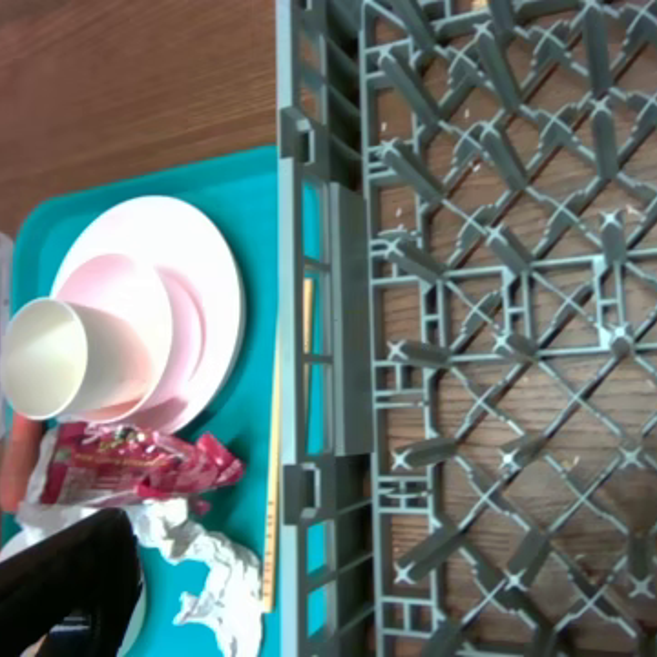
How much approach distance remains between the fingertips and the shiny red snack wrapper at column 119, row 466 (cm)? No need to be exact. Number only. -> 25
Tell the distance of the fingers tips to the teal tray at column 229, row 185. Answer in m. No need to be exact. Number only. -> 0.41
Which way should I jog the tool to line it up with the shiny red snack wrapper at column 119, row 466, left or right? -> left
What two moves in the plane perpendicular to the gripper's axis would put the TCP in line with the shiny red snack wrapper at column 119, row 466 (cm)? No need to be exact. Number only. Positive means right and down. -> -21, 18
